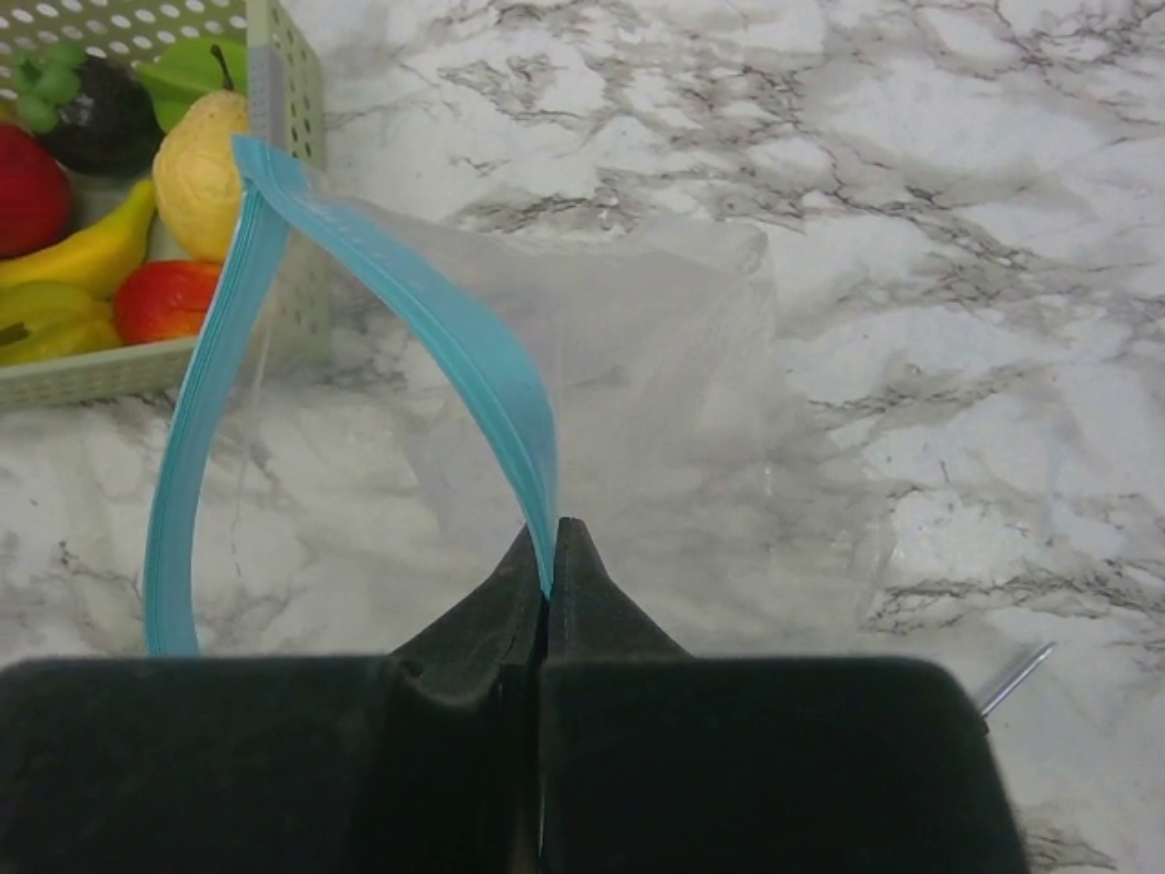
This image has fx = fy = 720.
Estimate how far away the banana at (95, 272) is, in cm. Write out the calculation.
Physical size ≈ 3.7 cm
Endpoints: (73, 235), (109, 296)
Size in the image = √((109 - 73)² + (296 - 235)²) = 71 px
Depth = focal length × physical size / size in the image = 720 × 3.7 / 71 = 37.5 cm
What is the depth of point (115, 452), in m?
0.41
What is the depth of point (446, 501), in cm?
38.0
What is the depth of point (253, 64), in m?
0.34
